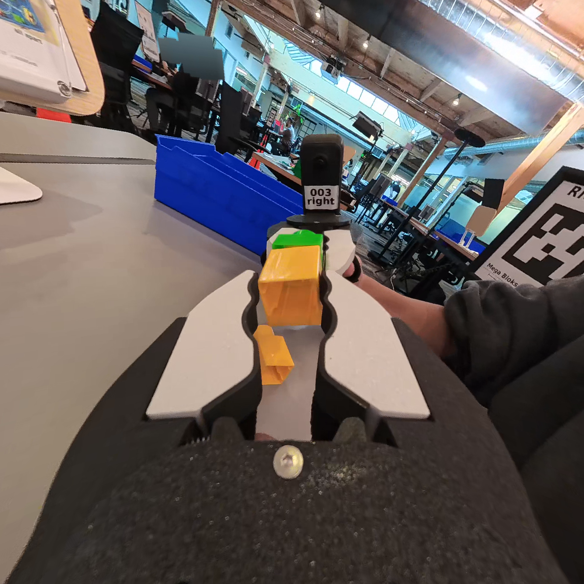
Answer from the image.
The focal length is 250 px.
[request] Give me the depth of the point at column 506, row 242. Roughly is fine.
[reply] I'd estimate 0.63 m.
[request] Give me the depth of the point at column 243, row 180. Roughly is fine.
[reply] I'd estimate 0.58 m.
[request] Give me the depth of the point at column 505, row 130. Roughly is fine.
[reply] I'd estimate 4.75 m.
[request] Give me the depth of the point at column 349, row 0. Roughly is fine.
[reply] I'd estimate 3.04 m.
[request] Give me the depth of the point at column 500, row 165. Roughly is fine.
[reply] I'd estimate 4.82 m.
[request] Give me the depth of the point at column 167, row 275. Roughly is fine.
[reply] I'd estimate 0.30 m.
